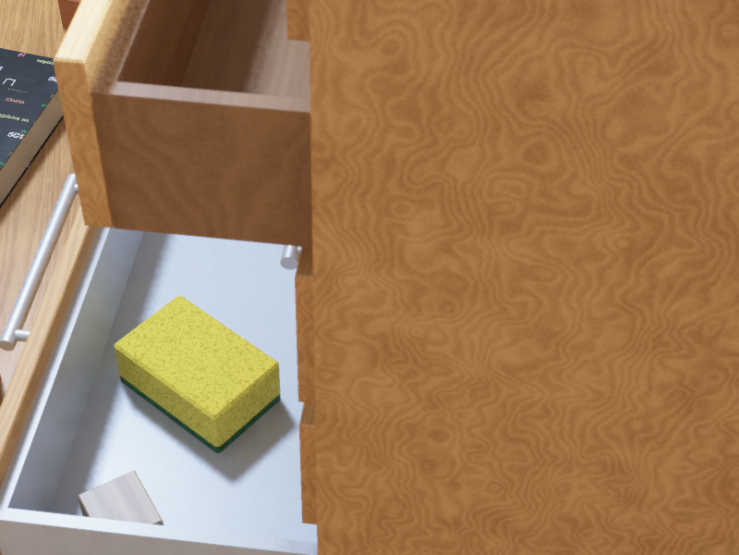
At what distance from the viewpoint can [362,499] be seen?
63.1cm

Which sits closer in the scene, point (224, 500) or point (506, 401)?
point (506, 401)

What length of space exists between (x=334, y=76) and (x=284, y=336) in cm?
49.2

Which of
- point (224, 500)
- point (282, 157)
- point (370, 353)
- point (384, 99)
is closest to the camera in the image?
point (384, 99)

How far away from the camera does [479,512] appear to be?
0.63m

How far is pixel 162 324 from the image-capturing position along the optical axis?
87.5cm

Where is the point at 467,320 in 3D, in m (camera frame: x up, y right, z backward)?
(-0.018, 0.040, -0.528)

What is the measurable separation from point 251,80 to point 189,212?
0.10 meters

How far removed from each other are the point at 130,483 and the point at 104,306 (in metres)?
0.15

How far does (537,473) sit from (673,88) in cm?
22.8

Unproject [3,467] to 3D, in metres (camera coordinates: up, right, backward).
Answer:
(-0.110, -0.213, -0.746)

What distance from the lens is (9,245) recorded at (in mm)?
1003

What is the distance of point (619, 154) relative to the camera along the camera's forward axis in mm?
456

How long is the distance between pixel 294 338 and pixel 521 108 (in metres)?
0.50

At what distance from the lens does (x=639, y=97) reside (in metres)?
0.44

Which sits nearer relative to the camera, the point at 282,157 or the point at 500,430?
the point at 282,157

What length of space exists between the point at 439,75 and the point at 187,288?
54.2 centimetres

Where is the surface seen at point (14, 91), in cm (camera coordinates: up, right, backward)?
(15.7, -30.0, -108.5)

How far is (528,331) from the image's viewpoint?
52.9cm

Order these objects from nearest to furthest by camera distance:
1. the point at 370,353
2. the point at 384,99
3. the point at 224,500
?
1. the point at 384,99
2. the point at 370,353
3. the point at 224,500

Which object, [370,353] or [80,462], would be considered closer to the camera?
[370,353]

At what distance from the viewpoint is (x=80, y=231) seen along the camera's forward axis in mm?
868

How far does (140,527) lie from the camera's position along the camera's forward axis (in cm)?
72.9
